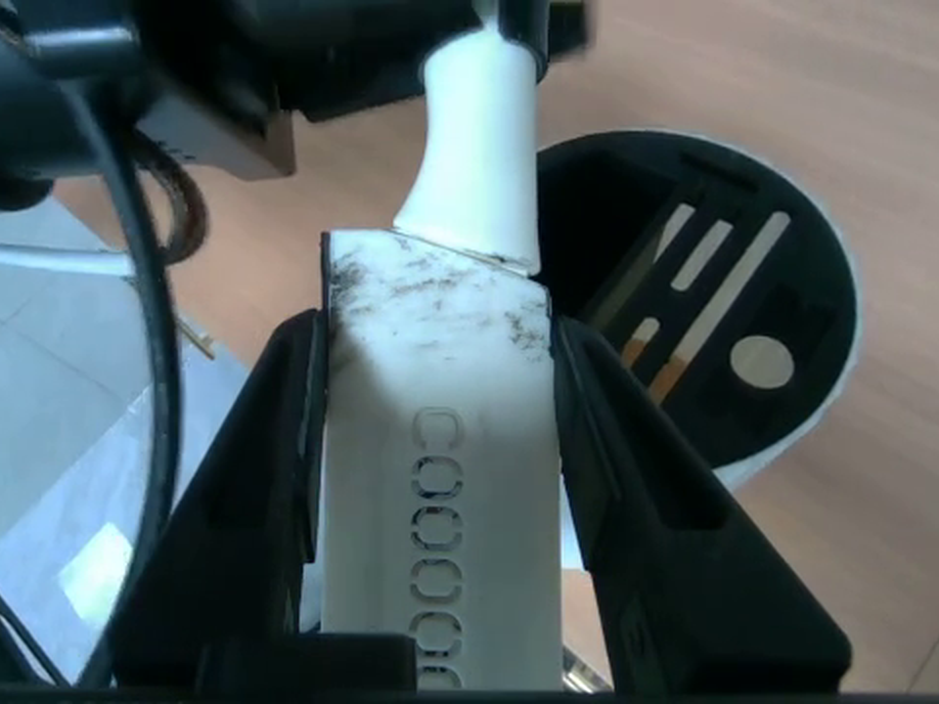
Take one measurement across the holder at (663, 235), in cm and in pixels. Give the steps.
True size ≈ 13.4 cm
Edges: (569, 141), (830, 403)
Size in pixels = √((830 − 569)² + (403 − 141)²) = 370 px
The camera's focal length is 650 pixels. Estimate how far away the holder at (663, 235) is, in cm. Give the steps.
Distance = focal length × true size / size in pixels = 650 × 13.4 / 370 = 23.5 cm
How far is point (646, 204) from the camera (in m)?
0.25
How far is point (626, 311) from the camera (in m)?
0.23
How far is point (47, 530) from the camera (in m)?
1.34
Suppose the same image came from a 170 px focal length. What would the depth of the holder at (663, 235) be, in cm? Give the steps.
Distance = focal length × true size / size in pixels = 170 × 13.4 / 370 = 6.2 cm
